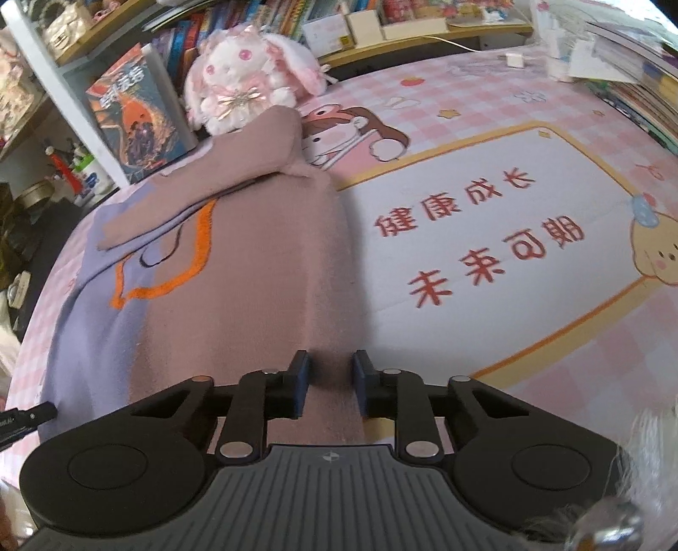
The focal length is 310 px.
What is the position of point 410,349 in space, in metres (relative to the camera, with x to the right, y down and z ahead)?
(0.045, 0.036, 0.165)

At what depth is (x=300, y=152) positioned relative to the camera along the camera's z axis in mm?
309

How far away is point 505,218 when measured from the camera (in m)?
0.195

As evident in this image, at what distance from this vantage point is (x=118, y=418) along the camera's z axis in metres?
0.058

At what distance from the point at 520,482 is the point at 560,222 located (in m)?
0.202

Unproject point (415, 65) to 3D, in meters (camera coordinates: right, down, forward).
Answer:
(0.151, -0.377, 0.439)

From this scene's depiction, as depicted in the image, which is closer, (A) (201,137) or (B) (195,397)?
(B) (195,397)

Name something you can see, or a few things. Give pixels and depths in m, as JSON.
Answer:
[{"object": "printed mat", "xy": [487, 237], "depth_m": 0.190}, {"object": "pink-and-white plush rabbit", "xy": [250, 81], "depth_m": 0.397}, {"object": "sweater", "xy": [237, 305], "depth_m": 0.217}, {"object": "standing book", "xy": [136, 115], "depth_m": 0.423}]

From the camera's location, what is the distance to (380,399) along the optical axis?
9.0 centimetres

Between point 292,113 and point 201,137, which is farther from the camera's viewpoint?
point 201,137

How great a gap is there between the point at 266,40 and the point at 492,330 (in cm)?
47.7

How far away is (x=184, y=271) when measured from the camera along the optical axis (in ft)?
0.858

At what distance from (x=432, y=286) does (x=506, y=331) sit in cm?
5.3

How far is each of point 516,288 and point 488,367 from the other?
53mm

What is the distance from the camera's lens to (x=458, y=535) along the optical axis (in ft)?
0.109

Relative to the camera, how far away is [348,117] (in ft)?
1.191

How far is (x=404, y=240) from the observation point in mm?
212

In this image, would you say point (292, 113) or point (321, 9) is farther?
point (321, 9)
